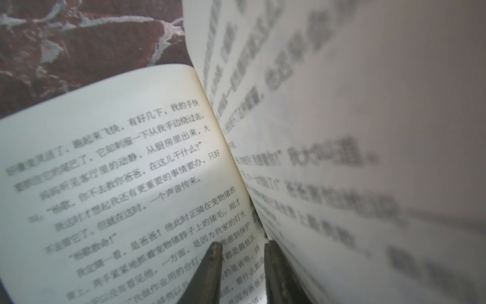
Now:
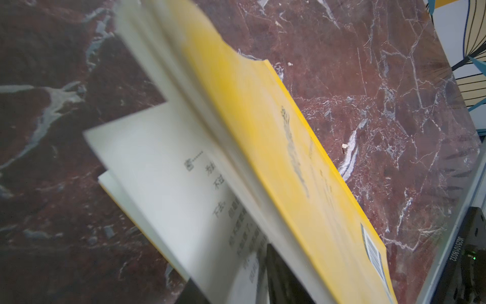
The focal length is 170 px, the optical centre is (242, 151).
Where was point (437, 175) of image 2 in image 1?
out of view
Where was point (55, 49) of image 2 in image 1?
out of view
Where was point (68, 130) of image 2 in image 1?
[175, 57]
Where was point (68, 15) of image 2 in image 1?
out of view
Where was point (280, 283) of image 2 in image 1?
on the gripper
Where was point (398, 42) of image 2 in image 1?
out of view
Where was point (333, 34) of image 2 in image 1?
out of view
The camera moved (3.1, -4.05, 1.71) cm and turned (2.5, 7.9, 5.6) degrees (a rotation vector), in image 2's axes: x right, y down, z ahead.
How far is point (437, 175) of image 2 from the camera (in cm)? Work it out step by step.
Same point in image 1: out of view, so can't triangulate
Depth by eye: about 25.9 cm
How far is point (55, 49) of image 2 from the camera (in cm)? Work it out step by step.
Same point in image 1: out of view, so can't triangulate
Depth by eye: about 10.1 cm
